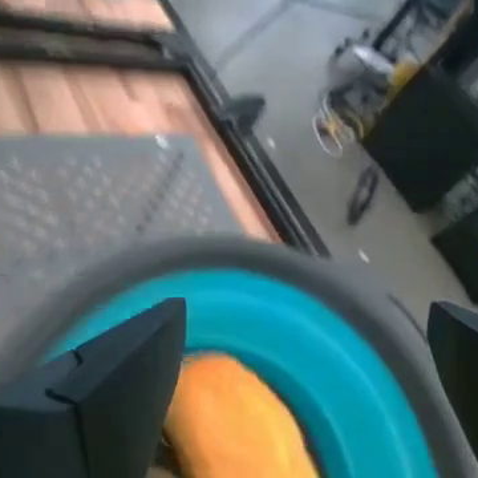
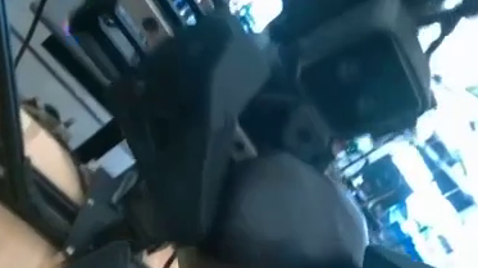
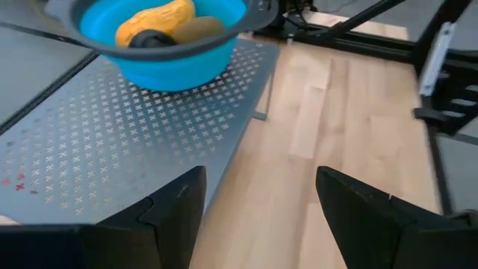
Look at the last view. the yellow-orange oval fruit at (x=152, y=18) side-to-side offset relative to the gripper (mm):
left 115
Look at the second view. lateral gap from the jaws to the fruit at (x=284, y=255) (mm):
right 9
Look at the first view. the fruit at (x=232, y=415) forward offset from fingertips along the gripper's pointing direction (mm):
49
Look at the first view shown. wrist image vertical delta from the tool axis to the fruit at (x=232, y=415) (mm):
down 77
